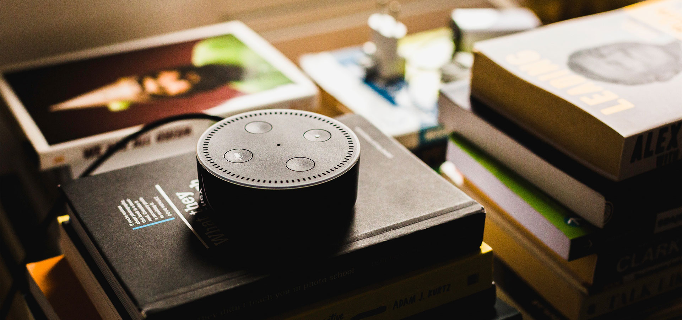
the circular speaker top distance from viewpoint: 45.9 centimeters
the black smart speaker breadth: 8.2 centimeters
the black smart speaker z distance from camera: 43.7 centimeters
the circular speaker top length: 8.5 centimeters
